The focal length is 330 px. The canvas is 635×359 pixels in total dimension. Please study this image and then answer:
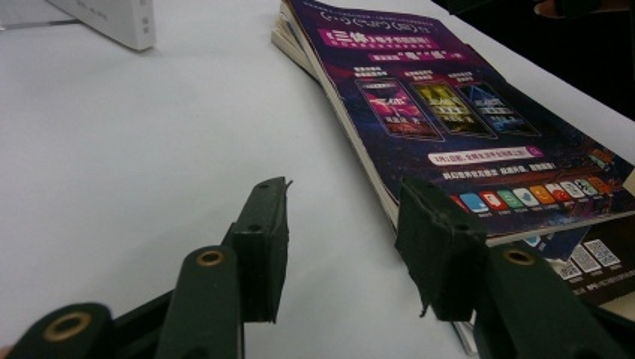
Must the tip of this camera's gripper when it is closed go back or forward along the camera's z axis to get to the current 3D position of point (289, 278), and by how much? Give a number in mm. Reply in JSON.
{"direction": "forward", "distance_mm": 34}

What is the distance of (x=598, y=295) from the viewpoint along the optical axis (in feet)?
0.580

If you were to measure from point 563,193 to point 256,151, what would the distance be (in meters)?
0.192

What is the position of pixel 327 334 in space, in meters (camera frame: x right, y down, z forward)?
(0.004, 0.064, 0.135)

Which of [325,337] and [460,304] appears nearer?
[460,304]

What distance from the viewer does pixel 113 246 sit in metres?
0.138

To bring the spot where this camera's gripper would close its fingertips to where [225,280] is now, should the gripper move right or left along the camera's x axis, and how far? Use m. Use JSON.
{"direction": "left", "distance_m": 0.027}

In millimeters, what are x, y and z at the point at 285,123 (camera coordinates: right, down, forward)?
(-21, -38, 217)

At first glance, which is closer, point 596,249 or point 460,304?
point 460,304

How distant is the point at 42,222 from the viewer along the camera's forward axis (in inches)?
5.41

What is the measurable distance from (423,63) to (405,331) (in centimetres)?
21.9

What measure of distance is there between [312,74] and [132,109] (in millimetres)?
129

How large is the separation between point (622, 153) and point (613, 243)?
147 mm

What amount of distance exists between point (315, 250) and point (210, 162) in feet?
0.250

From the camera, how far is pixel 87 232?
13.9cm

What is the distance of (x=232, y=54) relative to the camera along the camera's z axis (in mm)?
257

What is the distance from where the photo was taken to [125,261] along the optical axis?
5.32 inches

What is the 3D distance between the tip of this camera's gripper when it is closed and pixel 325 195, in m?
0.071

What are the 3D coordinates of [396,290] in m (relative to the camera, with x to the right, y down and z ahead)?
(0.038, 0.053, 0.156)

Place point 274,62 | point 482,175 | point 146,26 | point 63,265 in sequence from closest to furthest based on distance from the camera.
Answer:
1. point 63,265
2. point 482,175
3. point 146,26
4. point 274,62

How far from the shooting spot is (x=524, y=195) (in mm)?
191

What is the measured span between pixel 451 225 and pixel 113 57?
0.797 feet

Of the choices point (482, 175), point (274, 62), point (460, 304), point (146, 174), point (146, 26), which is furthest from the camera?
point (274, 62)

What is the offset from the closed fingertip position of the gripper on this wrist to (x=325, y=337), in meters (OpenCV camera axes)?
(-0.006, 0.058, 0.021)

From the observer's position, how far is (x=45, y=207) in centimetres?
14.2

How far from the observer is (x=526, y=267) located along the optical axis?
6.5cm
